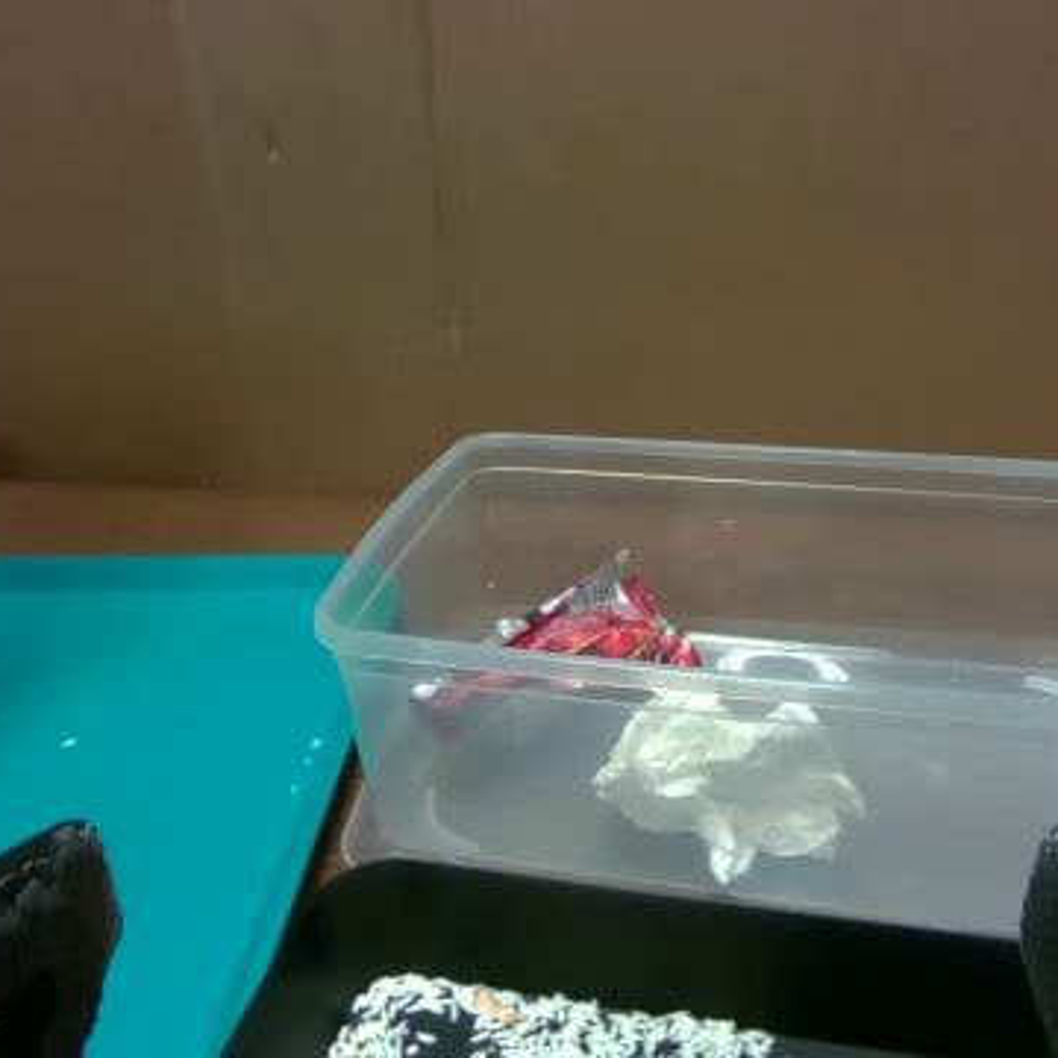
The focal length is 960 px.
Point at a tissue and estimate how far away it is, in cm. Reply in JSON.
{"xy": [727, 777], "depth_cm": 29.6}
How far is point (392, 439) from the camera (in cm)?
64.1
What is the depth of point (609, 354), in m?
0.593
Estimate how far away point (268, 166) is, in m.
0.572
